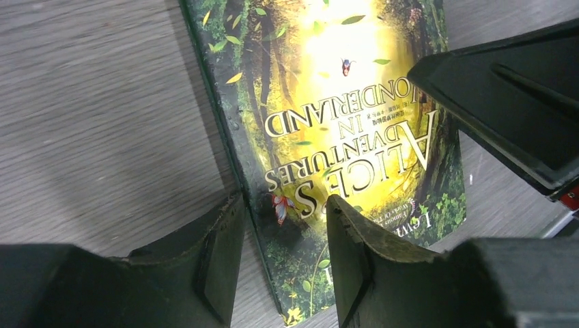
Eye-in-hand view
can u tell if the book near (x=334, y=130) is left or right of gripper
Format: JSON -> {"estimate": "right"}
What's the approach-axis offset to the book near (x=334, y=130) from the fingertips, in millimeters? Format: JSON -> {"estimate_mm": 32}
